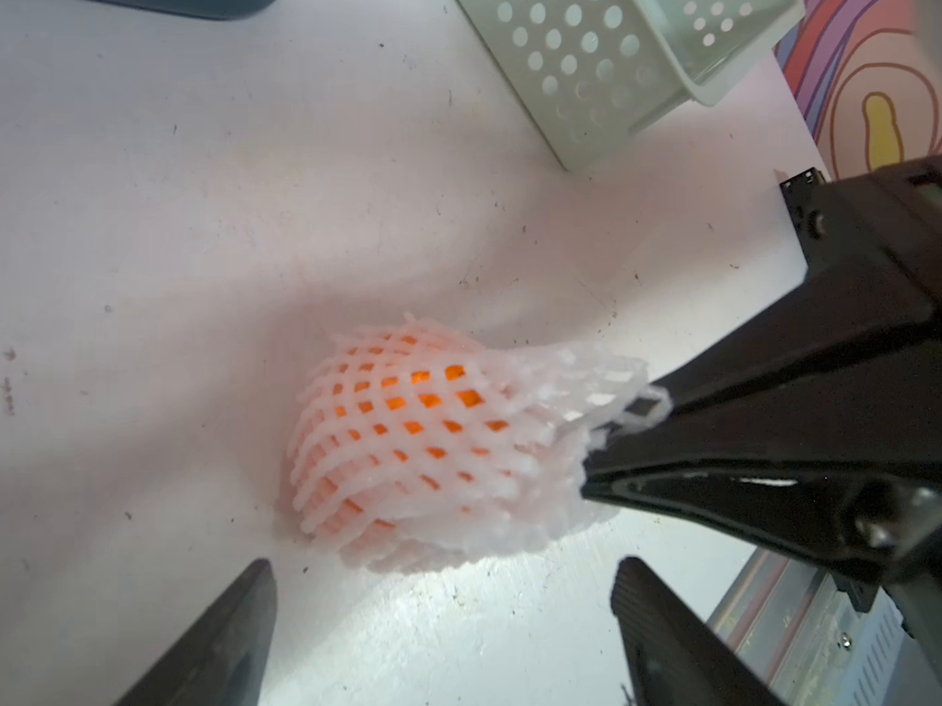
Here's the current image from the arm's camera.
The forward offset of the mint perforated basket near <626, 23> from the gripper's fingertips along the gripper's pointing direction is 17.9 centimetres.
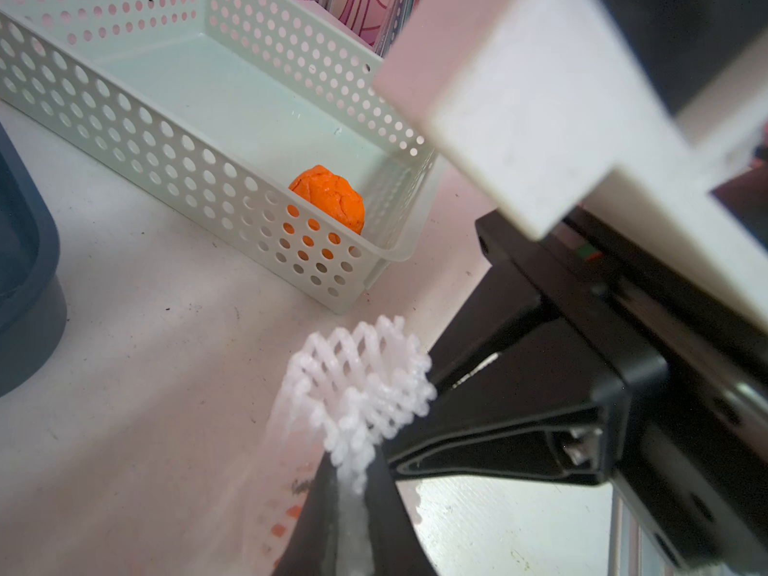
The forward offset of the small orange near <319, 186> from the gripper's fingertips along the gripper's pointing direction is 17.1 centimetres.
